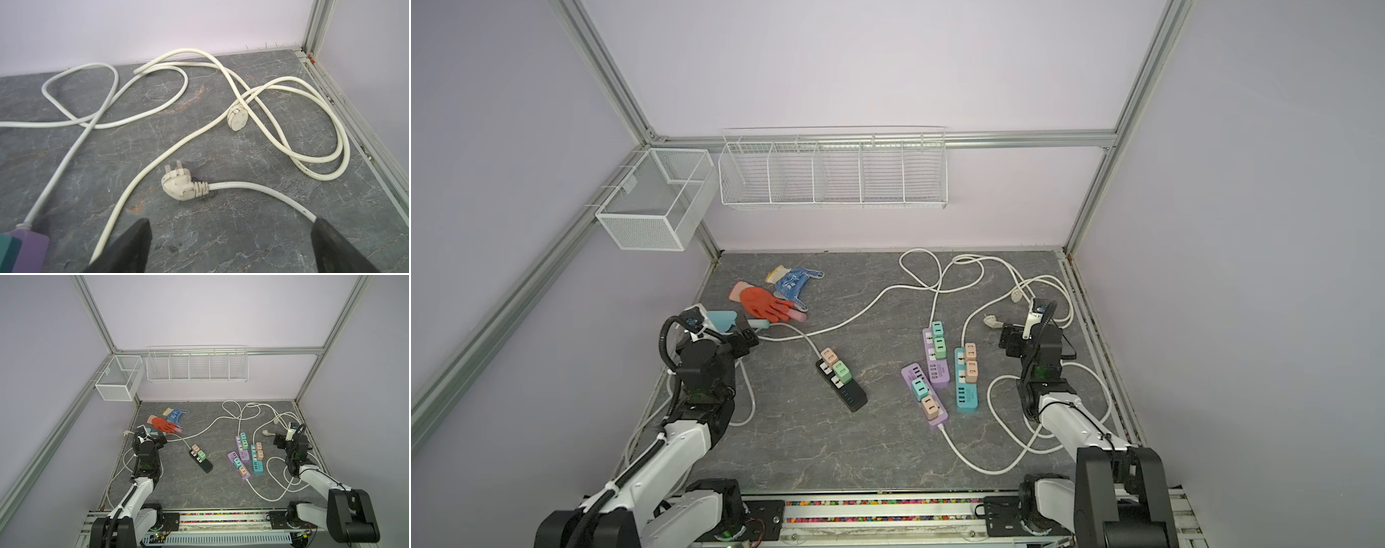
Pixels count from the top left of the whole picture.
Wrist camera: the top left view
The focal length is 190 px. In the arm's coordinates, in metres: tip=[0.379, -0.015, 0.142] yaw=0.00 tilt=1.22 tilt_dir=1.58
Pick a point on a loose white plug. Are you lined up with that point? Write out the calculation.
Loose white plug: at (180, 187)
Spot straight below the gripper: (233, 270)
Gap right in the image ≈ -0.059 m
Gap up in the image ≈ 0.071 m
Image right, in the arm's axes = (cos(yaw), sin(yaw)) = (cos(0.00), sin(0.00)) = (1.000, 0.000)
Image up, in the arm's axes = (-sin(yaw), cos(yaw)) = (0.000, 1.000)
Move = gap right · image right + gap up · image up = -0.059 · (1.000, 0.000) + 0.071 · (0.000, 1.000) = (-0.059, 0.071) m
Goal = tip + move = (0.379, -0.015) + (-0.059, 0.071) = (0.320, 0.056) m
Distance to move = √((-0.059)² + 0.071²) = 0.092 m
Lined up (within 0.02 m)? 0.092 ≥ 0.02, so no
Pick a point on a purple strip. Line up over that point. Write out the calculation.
Purple strip: at (27, 251)
Spot straight below the gripper: (233, 270)
Gap right in the image ≈ -0.197 m
Gap up in the image ≈ 0.015 m
Image right, in the arm's axes = (cos(yaw), sin(yaw)) = (cos(0.00), sin(0.00)) = (1.000, 0.000)
Image up, in the arm's axes = (-sin(yaw), cos(yaw)) = (0.000, 1.000)
Move = gap right · image right + gap up · image up = -0.197 · (1.000, 0.000) + 0.015 · (0.000, 1.000) = (-0.197, 0.015) m
Goal = tip + move = (0.379, -0.015) + (-0.197, 0.015) = (0.182, 0.000) m
Distance to move = √((-0.197)² + 0.015²) = 0.198 m
Already lined up (within 0.02 m)? 0.198 ≥ 0.02, so no
